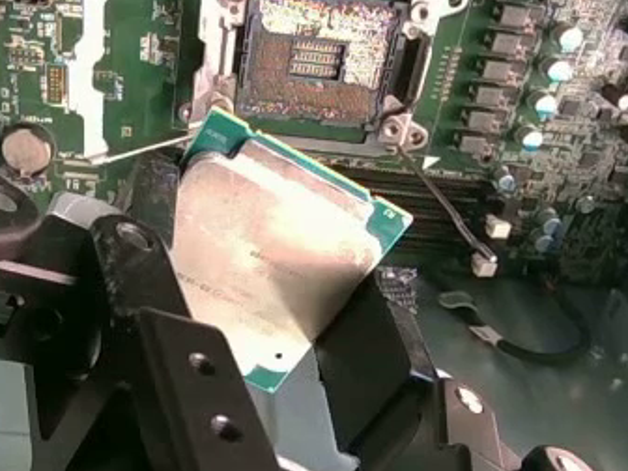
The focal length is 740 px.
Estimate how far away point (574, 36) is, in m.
0.276
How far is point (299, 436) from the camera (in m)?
0.248
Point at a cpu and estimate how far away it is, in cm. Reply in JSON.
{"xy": [271, 247], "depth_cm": 14.3}
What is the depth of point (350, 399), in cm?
13.6
